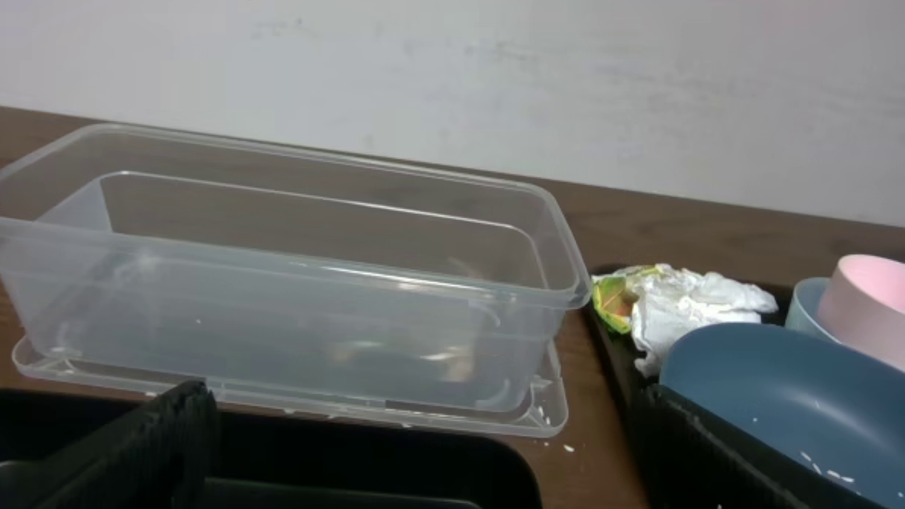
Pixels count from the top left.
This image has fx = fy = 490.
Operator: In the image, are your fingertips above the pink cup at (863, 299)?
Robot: No.
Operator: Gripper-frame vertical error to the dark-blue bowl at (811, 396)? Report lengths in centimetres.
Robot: You'd move 16.4 cm down.
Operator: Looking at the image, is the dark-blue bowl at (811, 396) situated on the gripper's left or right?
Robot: Confirmed: right.
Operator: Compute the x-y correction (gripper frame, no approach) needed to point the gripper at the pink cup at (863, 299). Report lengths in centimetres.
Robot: It's 28.3 cm right and 10.1 cm down in the gripper's frame.
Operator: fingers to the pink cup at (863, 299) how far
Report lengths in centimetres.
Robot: 35.8 cm, roughly.
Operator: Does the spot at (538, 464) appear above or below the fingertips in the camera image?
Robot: The spot at (538, 464) appears below the fingertips in the camera image.
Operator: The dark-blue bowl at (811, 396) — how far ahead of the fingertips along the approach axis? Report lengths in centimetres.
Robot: 17.3 cm more.
